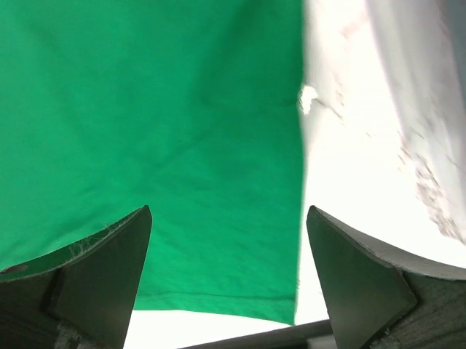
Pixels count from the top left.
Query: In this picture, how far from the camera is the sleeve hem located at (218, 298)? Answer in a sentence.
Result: It's 24.2 centimetres away.
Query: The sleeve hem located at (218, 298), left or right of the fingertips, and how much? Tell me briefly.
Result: Around 0.9 centimetres to the left.
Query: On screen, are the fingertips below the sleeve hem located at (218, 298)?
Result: No.
